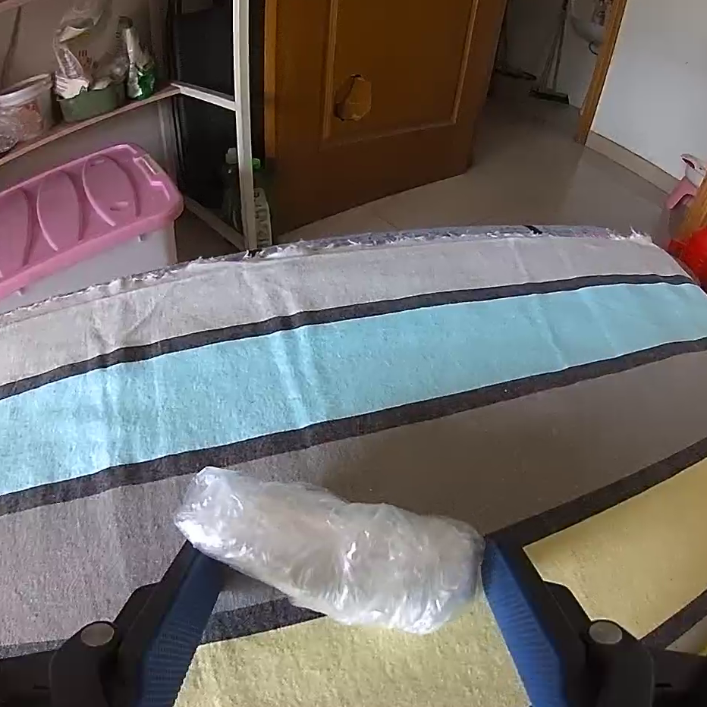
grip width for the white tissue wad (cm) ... 2.7
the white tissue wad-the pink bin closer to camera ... white tissue wad
